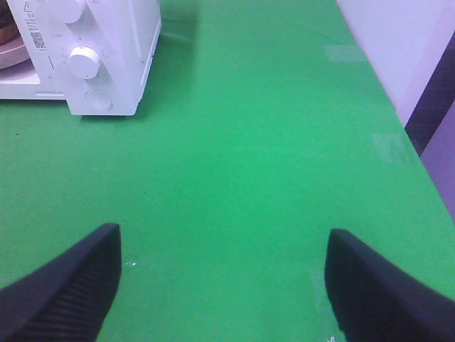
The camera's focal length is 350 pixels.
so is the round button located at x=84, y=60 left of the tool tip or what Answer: Yes.
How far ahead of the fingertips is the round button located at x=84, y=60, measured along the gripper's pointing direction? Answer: 34.6 centimeters.
